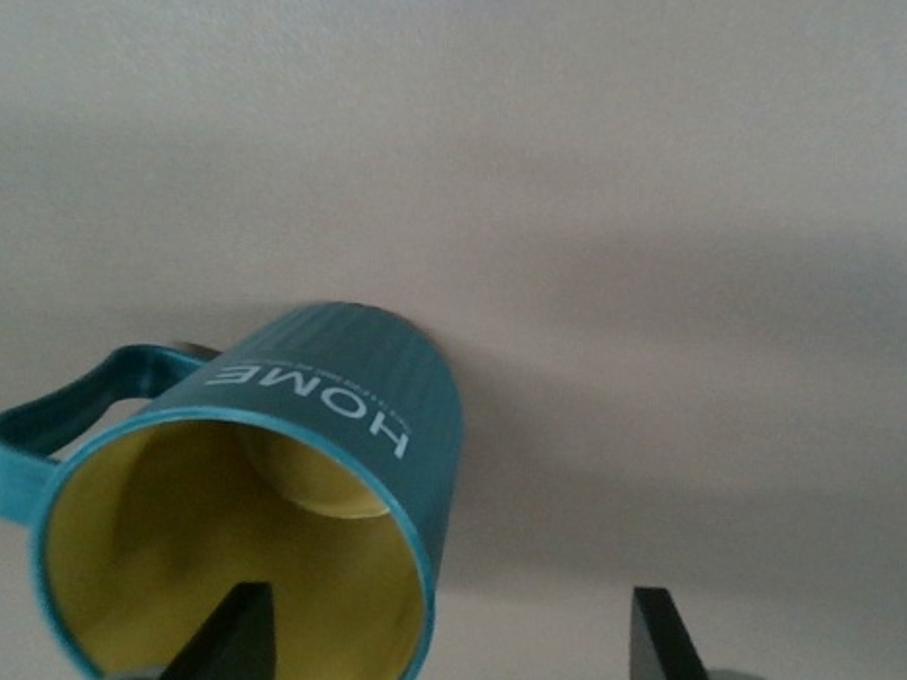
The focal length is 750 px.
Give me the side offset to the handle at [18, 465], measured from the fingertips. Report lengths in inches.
3.6 in left
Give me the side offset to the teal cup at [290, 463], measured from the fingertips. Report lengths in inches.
2.3 in left
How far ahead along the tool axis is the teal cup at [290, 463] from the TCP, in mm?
83 mm
